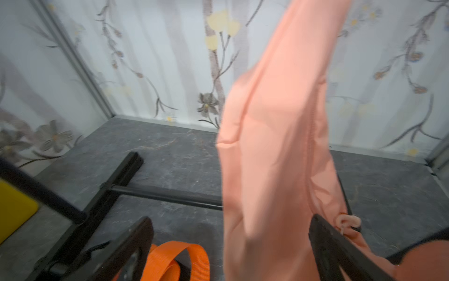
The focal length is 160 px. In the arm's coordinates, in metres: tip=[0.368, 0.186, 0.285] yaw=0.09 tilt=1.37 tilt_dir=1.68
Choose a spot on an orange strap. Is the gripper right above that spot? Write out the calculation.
Orange strap: at (161, 269)
Spot straight below the gripper: below the image
Offset right in the image ≈ -0.113 m
Offset up in the image ≈ 0.023 m
Image right, in the arm's axes = (cos(yaw), sin(yaw)) = (cos(0.09), sin(0.09)) = (0.996, 0.090)
Image up, in the arm's axes = (-sin(yaw), cos(yaw)) = (-0.090, 0.996)
Move = offset right · image right + offset up · image up = -0.113 · (0.996, 0.090) + 0.023 · (-0.090, 0.996) = (-0.115, 0.013) m
Target = tip + move = (0.368, 0.186) + (-0.115, 0.013) = (0.253, 0.199) m
Length of the move = √((-0.115)² + 0.013²) = 0.116 m
Lined up (within 0.02 m)? 0.116 ≥ 0.02, so no
